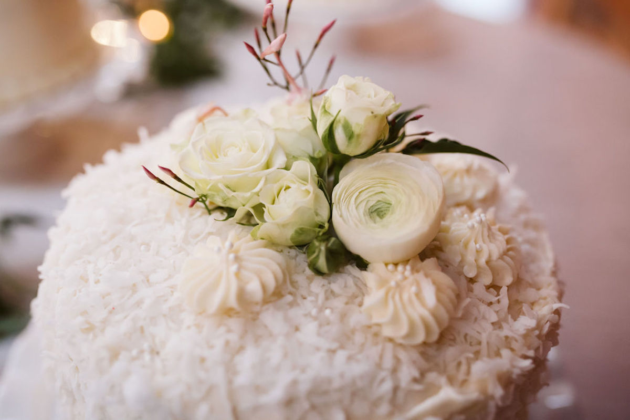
Is the buttercream swirl at (231, 274) less than 0.6 m from the camera? Reply YES or NO.
Answer: YES
What's the distance from my viewpoint to the green leaf at (444, 148) in m?
Answer: About 0.343 m
So how far away from us is pixel (355, 171) in this picture in m?
Answer: About 0.313 m
Determine the distance from the green leaf at (444, 148) to pixel (355, 171). (in m)
Answer: About 0.052 m
Report the point-to-point distance between the buttercream swirl at (231, 274) and pixel (352, 298). (in m)
Answer: About 0.048 m
